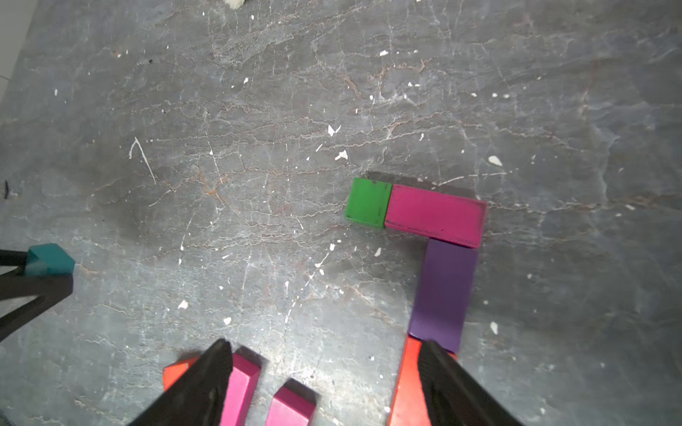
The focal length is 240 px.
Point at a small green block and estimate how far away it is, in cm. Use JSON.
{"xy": [370, 192], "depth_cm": 17.5}
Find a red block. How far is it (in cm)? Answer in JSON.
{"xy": [448, 218], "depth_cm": 15.8}
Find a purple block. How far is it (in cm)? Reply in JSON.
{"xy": [448, 267], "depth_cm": 15.3}
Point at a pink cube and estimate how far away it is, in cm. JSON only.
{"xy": [245, 375], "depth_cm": 18.3}
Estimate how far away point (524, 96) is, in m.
0.17
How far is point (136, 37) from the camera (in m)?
0.31
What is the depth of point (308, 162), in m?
0.21
